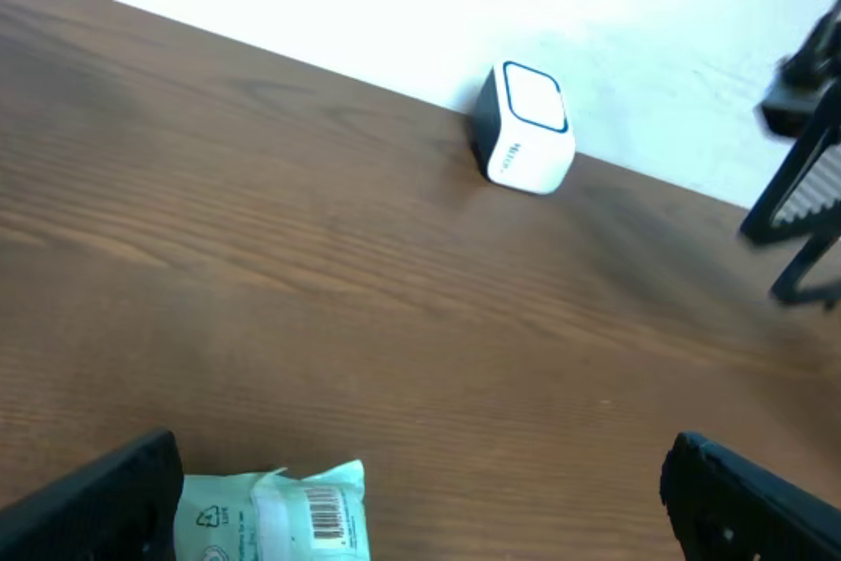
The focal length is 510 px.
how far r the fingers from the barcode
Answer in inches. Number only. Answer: 5.2
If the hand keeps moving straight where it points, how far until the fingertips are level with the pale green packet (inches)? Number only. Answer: 2.4
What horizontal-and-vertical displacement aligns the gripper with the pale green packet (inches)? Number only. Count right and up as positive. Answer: [-2.4, -3.6]
